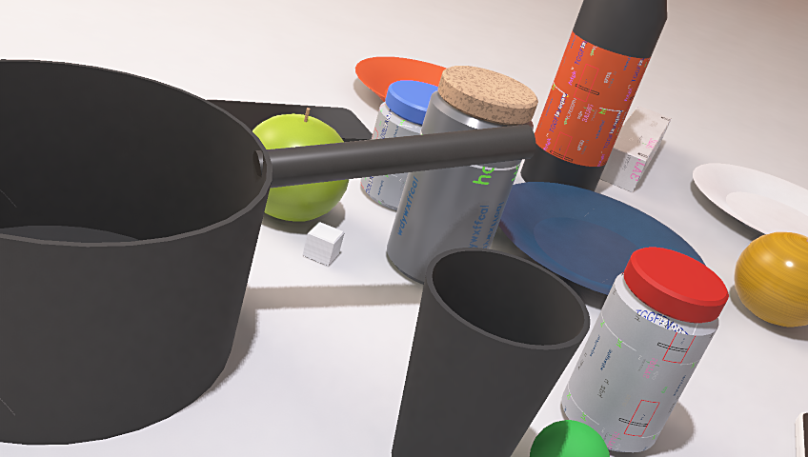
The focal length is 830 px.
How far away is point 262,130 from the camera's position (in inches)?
23.56

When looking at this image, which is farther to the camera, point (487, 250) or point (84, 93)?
point (84, 93)

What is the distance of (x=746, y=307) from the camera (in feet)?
2.316

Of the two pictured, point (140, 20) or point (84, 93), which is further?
point (140, 20)

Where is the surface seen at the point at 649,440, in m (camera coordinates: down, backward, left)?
(0.126, -0.490, -0.145)

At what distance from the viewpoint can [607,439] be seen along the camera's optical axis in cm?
48.6

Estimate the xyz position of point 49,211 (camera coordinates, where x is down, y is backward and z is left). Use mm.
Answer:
(-11, -532, 229)

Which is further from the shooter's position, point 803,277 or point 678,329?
point 803,277

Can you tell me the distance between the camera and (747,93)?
1.398 m

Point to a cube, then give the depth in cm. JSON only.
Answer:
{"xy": [323, 244], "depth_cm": 58.3}

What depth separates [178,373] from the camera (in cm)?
41.2

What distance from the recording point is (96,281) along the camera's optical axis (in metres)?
0.350

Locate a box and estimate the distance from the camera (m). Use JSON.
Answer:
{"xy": [635, 148], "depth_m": 0.874}

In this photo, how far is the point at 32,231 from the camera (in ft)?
1.728

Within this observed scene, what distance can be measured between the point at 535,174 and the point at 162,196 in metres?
0.395

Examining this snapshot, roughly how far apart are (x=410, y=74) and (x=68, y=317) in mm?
676

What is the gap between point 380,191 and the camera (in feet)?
2.240

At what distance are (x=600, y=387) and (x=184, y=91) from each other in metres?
0.303

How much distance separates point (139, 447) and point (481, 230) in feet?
0.902
